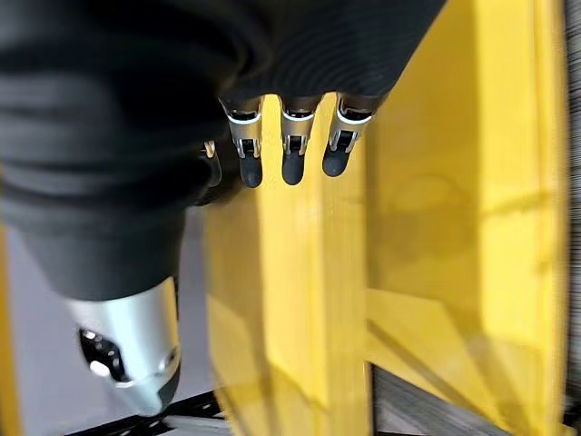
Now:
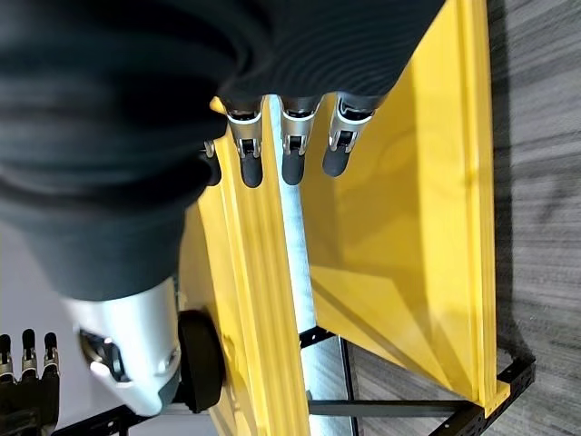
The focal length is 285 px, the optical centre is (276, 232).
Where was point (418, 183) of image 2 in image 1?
[480, 199]
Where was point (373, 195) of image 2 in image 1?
[426, 211]
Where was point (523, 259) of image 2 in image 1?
out of view
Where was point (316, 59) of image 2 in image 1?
on the gripper
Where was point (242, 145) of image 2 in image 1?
on the gripper
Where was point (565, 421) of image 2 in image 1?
out of view
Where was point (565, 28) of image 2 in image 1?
out of view
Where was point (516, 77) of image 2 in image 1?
out of view
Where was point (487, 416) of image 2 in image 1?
out of view
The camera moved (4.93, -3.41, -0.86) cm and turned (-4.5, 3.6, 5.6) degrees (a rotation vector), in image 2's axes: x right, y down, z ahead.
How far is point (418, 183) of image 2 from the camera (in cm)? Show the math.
Match in image 1: (480, 199)
Lens distortion: small
Corrected for the turn = (480, 199) rotated by (4.5, -3.6, -5.6) degrees = (452, 159)
Shift in x = 452 - 418 = 34 px
Pixels from centre = 452 - 276 = 176 px
Depth = (focal length * move right - pixels from centre * move ahead) / shift = (285 * 4.93 - 176 * (-0.86)) / 34 = (1405.05 - (-151.36)) / 34 = 1556.41 / 34 = 45.8 cm
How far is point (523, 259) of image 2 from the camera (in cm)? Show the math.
Match in image 1: out of view, so can't triangulate
Estimated depth ≈ 50.7 cm
